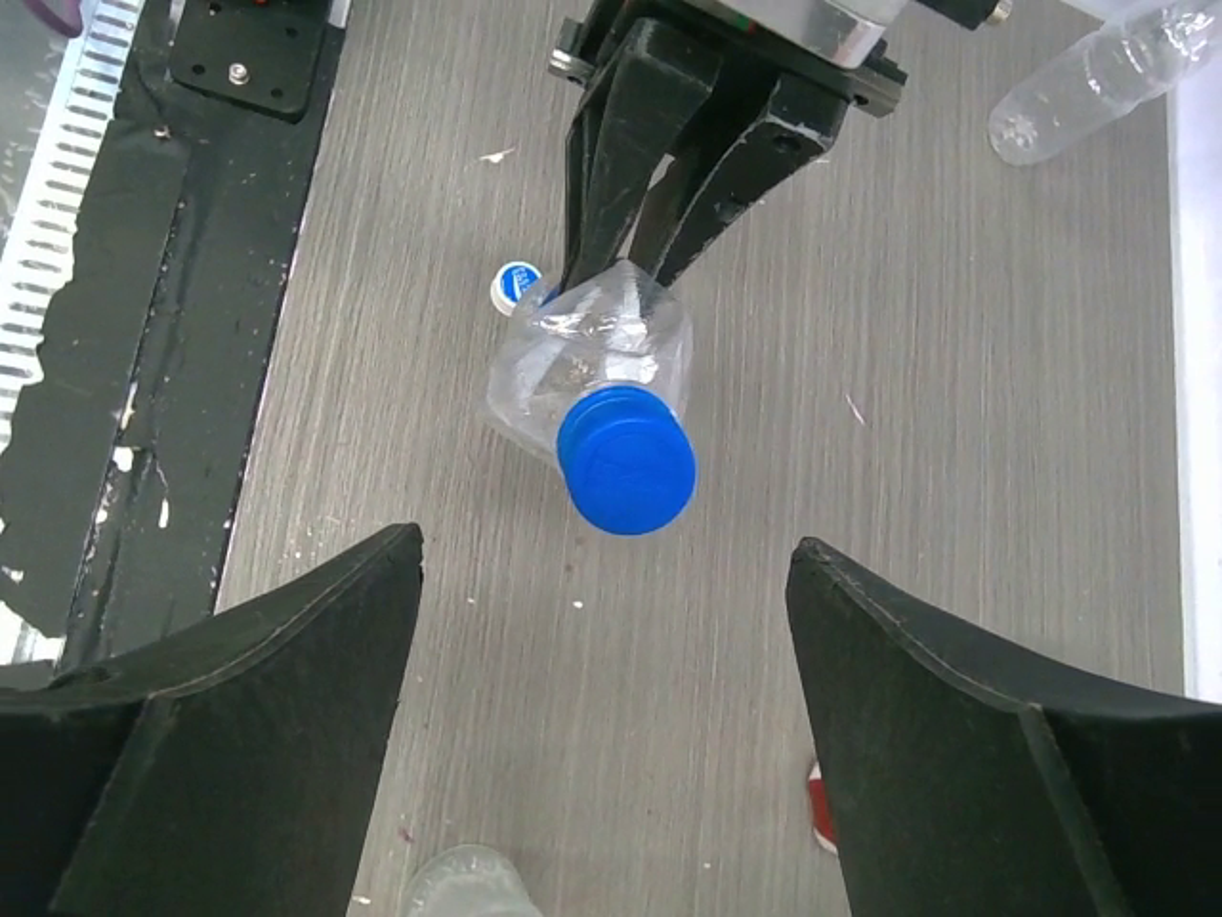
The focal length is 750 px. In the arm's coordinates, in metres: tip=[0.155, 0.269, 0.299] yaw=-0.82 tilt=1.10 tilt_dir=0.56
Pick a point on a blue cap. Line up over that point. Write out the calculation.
Blue cap: pixel (625, 453)
Where the gripper would land: (427, 579)
Offset right in the image: about 0.008 m
Offset up in the image: about 0.021 m
Image right, in the arm's axes = (cos(yaw), sin(yaw)) = (cos(-0.82), sin(-0.82)) = (0.682, -0.731)
Image up, in the arm's axes = (-sin(yaw), cos(yaw)) = (0.731, 0.682)
Move = offset right * image right + offset up * image up = 0.008 * (0.682, -0.731) + 0.021 * (0.731, 0.682) = (0.021, 0.008) m
Target = tip + move = (0.155, 0.269) + (0.021, 0.008) = (0.176, 0.277) m
Length of the move = sqrt(0.021^2 + 0.008^2) = 0.022 m
Lined up already (within 0.02 m)? 0.022 >= 0.02, so no
